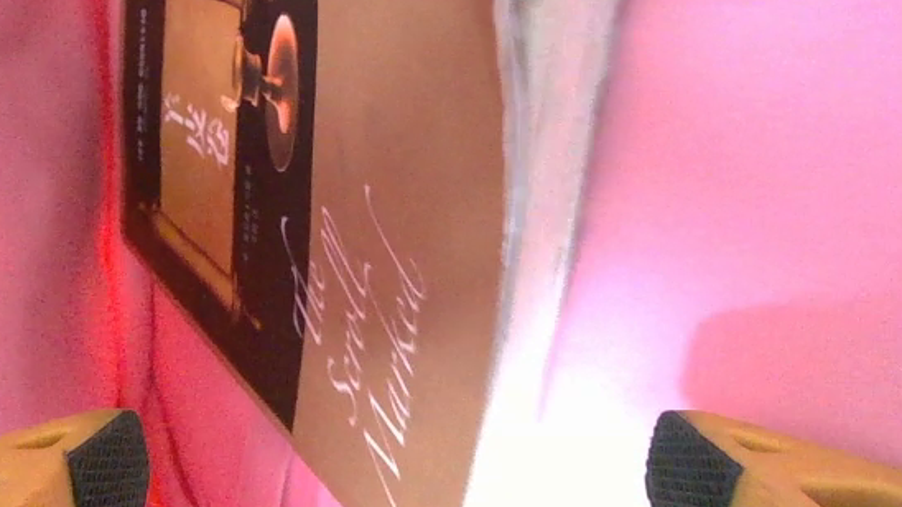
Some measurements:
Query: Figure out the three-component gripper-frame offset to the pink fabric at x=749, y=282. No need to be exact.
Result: right by 5 centimetres, up by 2 centimetres, forward by 1 centimetre
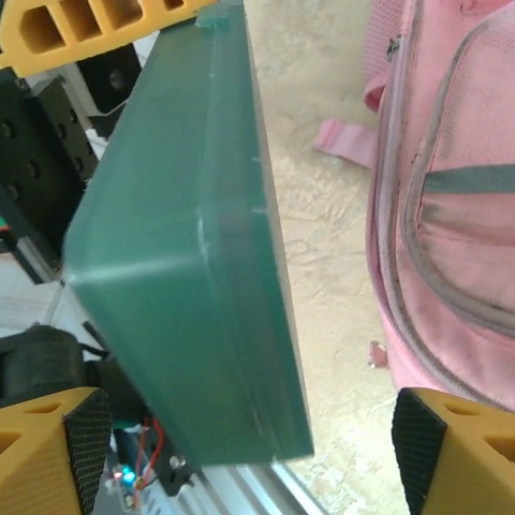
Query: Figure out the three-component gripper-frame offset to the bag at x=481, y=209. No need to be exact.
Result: right by 9 centimetres, up by 2 centimetres, forward by 8 centimetres
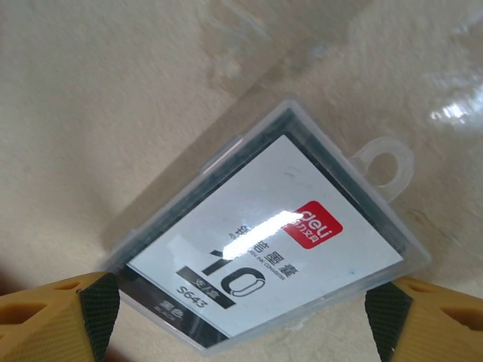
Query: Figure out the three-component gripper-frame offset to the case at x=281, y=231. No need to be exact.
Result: right by 1 centimetre, up by 3 centimetres, back by 1 centimetre
